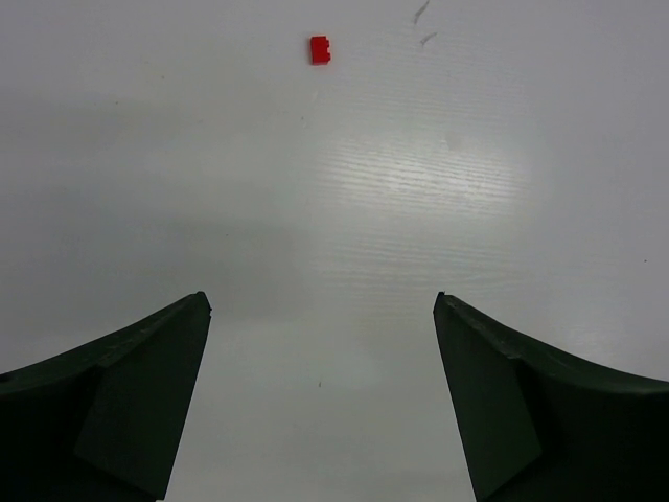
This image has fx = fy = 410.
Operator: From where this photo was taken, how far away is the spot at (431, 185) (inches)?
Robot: Close to 11.7 in.
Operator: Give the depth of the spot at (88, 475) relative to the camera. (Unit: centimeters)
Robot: Depth: 7.8 cm.
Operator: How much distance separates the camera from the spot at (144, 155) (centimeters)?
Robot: Roughly 26.0 cm from the viewpoint.
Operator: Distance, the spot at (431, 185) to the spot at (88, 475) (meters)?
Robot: roughly 0.264 m
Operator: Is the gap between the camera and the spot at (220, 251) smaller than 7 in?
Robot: No
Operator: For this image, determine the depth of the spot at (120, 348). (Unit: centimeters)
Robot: The camera is 9.3 cm from the spot at (120, 348).
